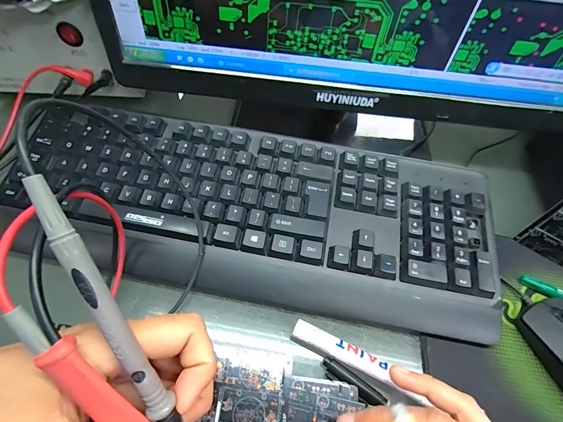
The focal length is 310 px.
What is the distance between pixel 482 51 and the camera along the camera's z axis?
26.0 centimetres

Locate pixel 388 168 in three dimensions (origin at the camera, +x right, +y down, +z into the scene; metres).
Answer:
(0.099, -0.038, 0.294)

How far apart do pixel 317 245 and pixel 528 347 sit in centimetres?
18.9

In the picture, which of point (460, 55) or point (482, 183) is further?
point (482, 183)

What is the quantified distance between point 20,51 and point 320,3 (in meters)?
0.31

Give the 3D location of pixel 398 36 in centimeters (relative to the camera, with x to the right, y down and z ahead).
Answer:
(9.2, -13.8, 25.8)

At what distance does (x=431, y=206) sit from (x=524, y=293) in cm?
11.8

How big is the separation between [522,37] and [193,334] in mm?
316

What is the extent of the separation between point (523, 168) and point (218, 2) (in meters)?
0.37

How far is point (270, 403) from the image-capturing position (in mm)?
180

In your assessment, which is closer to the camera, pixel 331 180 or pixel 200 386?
pixel 200 386

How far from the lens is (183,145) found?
28.9cm

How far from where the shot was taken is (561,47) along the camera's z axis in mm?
254

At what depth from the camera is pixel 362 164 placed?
294mm

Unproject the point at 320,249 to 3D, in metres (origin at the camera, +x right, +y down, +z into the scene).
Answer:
(0.032, 0.033, 0.253)

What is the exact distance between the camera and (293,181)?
0.28 metres

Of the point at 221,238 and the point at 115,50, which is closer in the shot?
the point at 221,238

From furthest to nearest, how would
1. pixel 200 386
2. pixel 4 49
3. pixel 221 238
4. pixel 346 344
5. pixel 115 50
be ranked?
1. pixel 4 49
2. pixel 115 50
3. pixel 221 238
4. pixel 346 344
5. pixel 200 386

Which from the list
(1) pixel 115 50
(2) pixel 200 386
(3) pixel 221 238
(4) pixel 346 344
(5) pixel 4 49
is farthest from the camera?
(5) pixel 4 49

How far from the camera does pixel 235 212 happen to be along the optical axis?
0.864 ft

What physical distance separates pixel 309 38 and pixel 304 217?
147mm

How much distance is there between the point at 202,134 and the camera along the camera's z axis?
29.7 centimetres

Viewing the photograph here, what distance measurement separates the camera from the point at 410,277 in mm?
248
